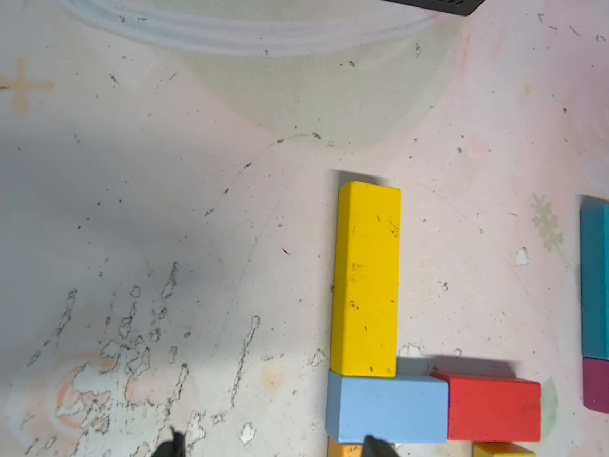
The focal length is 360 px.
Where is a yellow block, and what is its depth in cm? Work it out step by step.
Pixel: (363, 355)
Endpoints: (335, 278), (398, 281)
Span in pixels = √((398 - 335)² + (281 - 278)²) = 63 px
Physical span ≈ 3.2 cm
Distance from the camera = focal length · physical span / span in pixels = 360 · 3.2 / 63 = 18.3 cm
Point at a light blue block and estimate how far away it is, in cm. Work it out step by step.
Pixel: (395, 409)
Endpoints: (326, 406), (447, 413)
Span in pixels = √((447 - 326)² + (413 - 406)²) = 121 px
Physical span ≈ 6.3 cm
Distance from the camera = focal length · physical span / span in pixels = 360 · 6.3 / 121 = 18.7 cm
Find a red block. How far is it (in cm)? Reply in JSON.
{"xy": [494, 404], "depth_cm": 19.0}
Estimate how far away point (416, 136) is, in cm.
21.0
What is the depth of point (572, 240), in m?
0.23
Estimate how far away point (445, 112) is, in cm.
21.7
